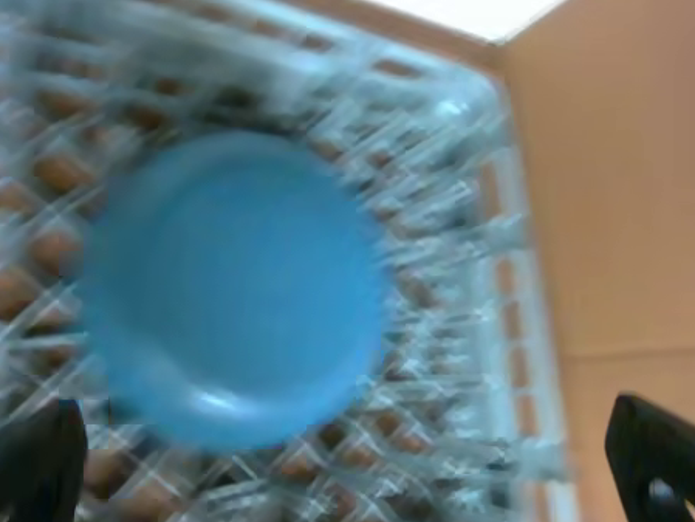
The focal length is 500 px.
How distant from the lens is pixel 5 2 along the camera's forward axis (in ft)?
0.991

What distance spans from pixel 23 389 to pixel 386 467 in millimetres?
265

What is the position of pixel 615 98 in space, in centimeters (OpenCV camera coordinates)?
(29.2, -17.7, 53.9)

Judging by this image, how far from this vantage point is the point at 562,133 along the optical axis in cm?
59.0

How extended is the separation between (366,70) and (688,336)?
39.7cm

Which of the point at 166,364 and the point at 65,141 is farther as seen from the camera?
the point at 65,141

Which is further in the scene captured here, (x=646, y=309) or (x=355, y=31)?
(x=646, y=309)

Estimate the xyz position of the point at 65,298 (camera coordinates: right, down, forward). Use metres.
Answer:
(-0.176, 0.023, 0.314)

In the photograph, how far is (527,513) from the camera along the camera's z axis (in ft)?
1.370

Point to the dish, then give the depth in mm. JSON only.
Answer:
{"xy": [234, 290], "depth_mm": 276}

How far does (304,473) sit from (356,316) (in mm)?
139

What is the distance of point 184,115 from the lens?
1.222 ft

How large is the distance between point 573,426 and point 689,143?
1.082 feet

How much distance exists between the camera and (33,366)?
0.972 ft

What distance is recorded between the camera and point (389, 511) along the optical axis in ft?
1.316

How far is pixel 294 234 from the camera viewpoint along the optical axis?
0.990 feet

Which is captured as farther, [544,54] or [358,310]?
[544,54]

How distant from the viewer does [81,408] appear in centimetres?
30.5
